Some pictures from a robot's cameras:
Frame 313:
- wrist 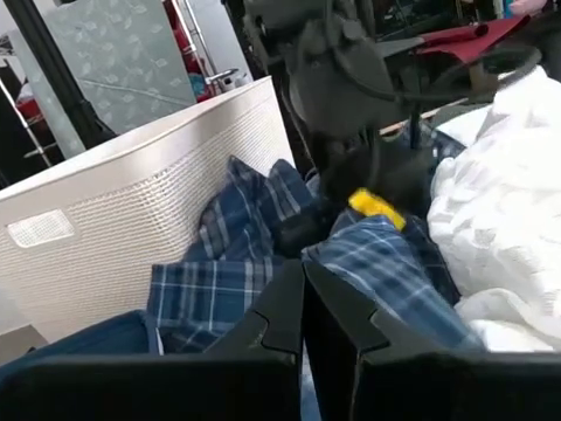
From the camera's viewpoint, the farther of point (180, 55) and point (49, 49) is point (180, 55).
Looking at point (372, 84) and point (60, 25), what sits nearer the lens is point (372, 84).
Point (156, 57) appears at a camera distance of 2.24 m.
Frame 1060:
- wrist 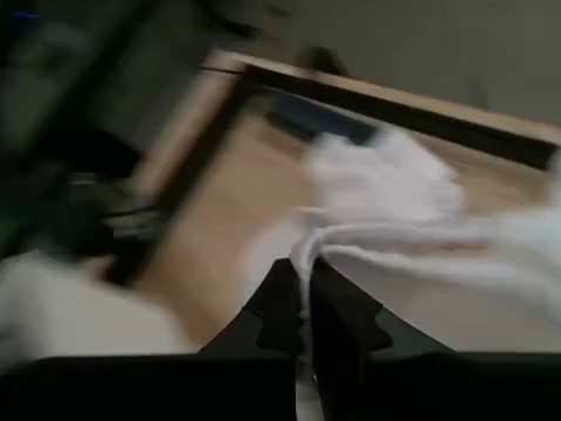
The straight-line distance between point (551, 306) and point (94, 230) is 0.57 m.
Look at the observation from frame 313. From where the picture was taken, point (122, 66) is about 2.26 m away.
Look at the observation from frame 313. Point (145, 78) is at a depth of 2.28 m.
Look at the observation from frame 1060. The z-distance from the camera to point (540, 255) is 0.31 m.
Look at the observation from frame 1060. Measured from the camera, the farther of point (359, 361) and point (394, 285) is point (394, 285).
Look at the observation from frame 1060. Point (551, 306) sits 0.30 m from the camera.
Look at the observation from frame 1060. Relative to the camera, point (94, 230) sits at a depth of 0.57 m.
